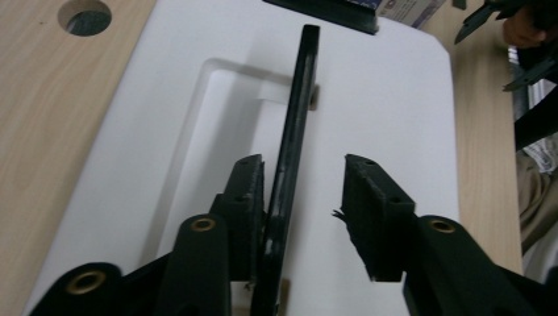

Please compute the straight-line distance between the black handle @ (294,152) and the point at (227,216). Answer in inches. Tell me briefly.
Around 1.4 inches.
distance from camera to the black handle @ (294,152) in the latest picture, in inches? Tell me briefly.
3.9 inches, roughly.
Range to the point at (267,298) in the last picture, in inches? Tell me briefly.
3.4 inches.
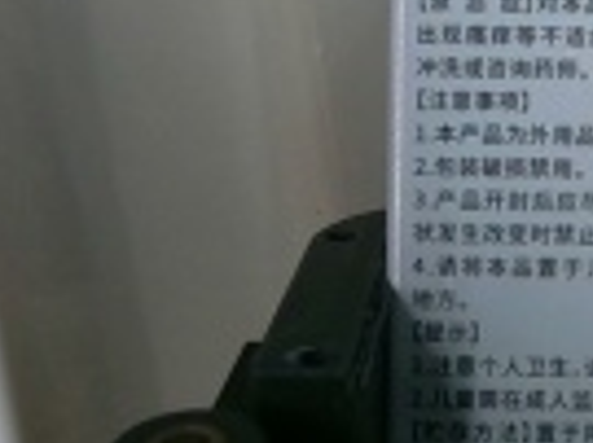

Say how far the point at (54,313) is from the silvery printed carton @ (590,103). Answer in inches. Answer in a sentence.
It comes to 6.4 inches.
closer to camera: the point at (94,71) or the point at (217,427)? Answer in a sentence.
The closer one is the point at (217,427).
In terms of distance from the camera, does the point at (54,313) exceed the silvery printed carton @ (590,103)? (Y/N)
Y
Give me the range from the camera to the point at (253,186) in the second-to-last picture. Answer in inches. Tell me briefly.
Somewhere near 3.2 inches.
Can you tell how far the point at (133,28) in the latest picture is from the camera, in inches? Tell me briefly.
Roughly 8.3 inches from the viewpoint.
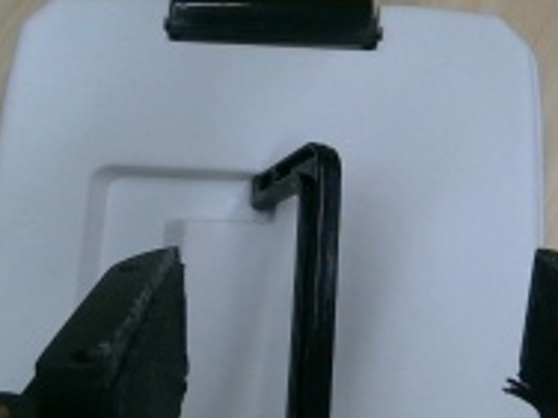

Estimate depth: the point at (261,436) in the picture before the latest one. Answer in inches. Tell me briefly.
2.9 inches or so.
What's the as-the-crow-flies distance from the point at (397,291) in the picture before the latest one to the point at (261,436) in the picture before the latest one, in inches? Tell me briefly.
0.8 inches or so.
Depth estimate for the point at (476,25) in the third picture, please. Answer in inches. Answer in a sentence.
I'd estimate 8.3 inches.
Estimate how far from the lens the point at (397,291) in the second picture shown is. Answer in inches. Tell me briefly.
Around 3.4 inches.
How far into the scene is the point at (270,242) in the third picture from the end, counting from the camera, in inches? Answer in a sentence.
That's 3.5 inches.
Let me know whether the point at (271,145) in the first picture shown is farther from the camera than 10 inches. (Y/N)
N
